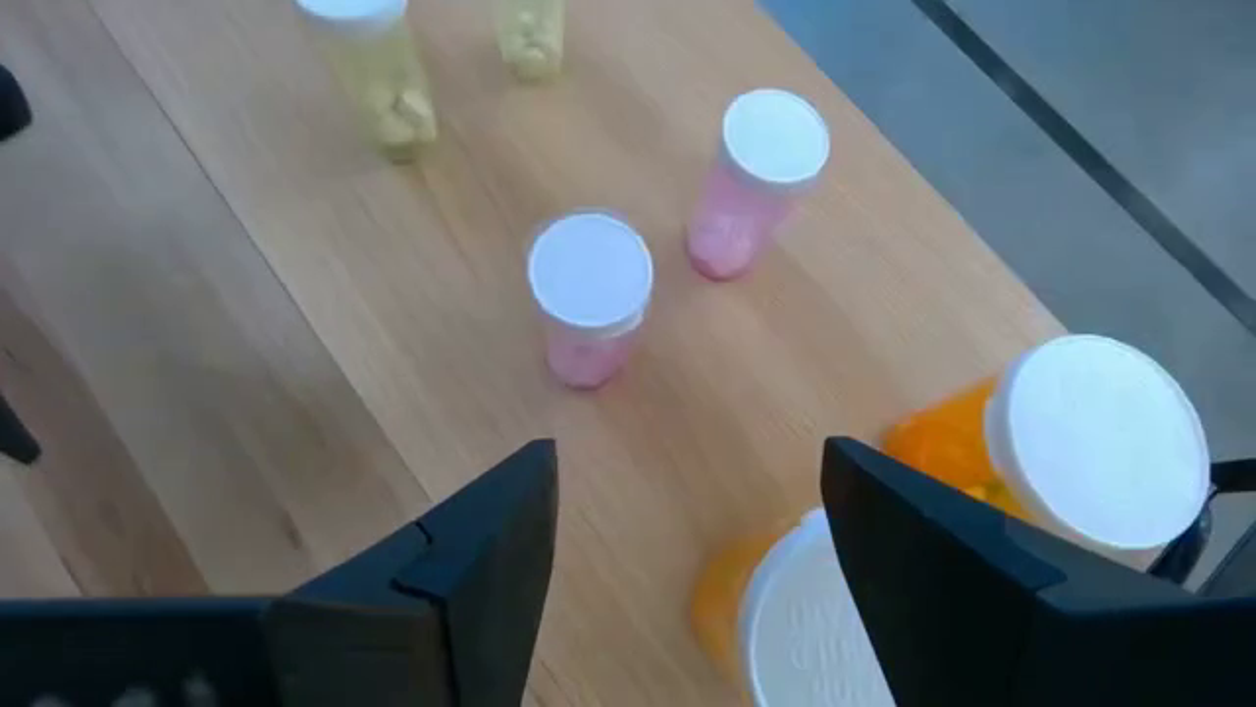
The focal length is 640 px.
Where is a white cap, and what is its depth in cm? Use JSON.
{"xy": [1092, 421], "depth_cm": 13.0}
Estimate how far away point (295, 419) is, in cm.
31.4
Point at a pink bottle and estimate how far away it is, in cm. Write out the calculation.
Location: (774, 146)
Endpoints: (711, 173), (796, 200)
Size in pixels = √((796 - 711)² + (200 - 173)²) = 89 px
Actual size ≈ 2.2 cm
Depth = focal length · actual size / size in pixels = 640 · 2.2 / 89 = 15.8 cm
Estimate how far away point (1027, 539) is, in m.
0.07
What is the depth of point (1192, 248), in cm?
142.4
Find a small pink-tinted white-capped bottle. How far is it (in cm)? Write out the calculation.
Location: (591, 266)
Endpoints: (542, 310), (651, 285)
Size in pixels = √((651 - 542)² + (310 - 285)²) = 112 px
Actual size ≈ 2.3 cm
Depth = focal length · actual size / size in pixels = 640 · 2.3 / 112 = 13.1 cm
